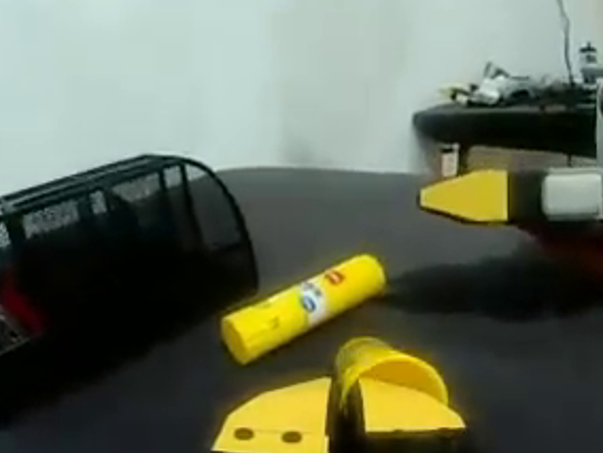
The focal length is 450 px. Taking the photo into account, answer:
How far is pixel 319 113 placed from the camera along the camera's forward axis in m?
0.99

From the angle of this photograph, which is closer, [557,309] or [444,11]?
[557,309]

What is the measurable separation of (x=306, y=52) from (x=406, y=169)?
1.714ft

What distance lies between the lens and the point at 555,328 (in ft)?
0.77

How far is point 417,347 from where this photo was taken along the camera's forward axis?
0.25 meters

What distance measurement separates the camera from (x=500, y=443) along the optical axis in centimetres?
16.7

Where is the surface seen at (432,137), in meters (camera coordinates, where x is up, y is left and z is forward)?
(0.267, -0.395, 1.304)

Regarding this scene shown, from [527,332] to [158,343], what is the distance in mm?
234

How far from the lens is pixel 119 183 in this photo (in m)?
0.32

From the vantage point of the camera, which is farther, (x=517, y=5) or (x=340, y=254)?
(x=517, y=5)

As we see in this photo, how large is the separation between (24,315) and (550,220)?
34.8 cm

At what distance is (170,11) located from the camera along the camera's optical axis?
2.198ft

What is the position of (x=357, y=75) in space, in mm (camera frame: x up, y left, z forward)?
(373, -138, 1068)

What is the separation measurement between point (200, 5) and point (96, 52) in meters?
0.22

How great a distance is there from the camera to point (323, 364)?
0.813 ft

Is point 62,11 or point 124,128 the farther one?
point 124,128

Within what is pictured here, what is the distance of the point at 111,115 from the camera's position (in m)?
0.63

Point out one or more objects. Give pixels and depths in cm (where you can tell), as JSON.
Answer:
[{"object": "black mesh holder", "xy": [81, 271]}, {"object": "black table", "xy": [538, 371], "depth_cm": 20.5}, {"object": "yellow glue stick", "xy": [306, 307], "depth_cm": 27.2}]
